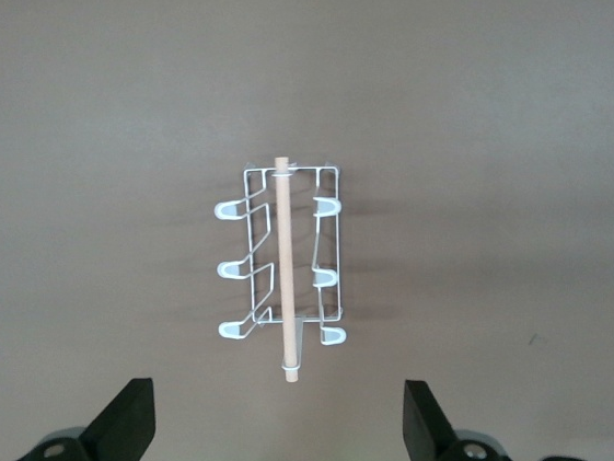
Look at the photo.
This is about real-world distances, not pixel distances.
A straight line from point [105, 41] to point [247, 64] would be 201 millimetres long.
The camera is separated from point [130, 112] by 608 millimetres.
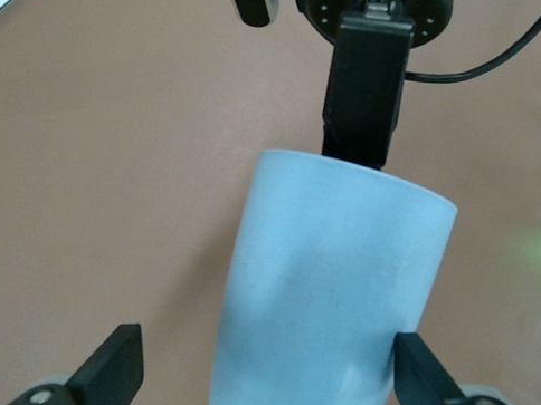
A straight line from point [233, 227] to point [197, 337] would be 164 millimetres long.
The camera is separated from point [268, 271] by 150 millimetres.
